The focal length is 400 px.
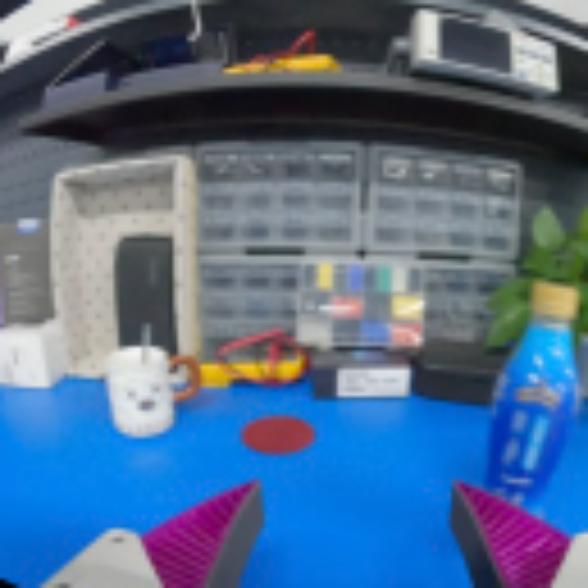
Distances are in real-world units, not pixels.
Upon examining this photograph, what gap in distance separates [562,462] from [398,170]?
50.5cm

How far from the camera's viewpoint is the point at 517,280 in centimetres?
54.9

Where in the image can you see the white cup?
(143, 389)

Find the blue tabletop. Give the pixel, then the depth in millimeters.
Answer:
(344, 508), 330 millimeters

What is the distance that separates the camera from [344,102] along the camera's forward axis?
56.6 centimetres

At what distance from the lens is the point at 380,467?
391 mm

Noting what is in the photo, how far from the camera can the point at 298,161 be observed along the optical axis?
2.084ft

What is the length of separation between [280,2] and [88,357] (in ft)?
2.359

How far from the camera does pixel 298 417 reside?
504 mm

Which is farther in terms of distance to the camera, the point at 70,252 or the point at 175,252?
the point at 70,252

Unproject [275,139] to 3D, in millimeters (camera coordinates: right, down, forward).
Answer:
(-45, -314, 765)

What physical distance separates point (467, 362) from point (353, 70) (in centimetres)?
62.8

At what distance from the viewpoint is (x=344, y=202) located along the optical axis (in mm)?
643

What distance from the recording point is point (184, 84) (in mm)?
492

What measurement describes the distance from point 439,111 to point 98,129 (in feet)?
2.140

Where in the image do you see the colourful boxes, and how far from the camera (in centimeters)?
[357, 316], 61.1 centimeters

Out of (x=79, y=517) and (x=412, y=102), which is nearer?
(x=79, y=517)

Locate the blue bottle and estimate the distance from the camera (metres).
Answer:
(531, 403), 0.208 metres

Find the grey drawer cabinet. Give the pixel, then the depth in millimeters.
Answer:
(344, 207), 644 millimeters

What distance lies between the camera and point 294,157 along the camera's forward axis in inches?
24.94

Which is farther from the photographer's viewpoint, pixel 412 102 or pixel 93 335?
pixel 93 335

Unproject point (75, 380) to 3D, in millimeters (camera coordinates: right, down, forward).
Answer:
(-387, 138, 604)
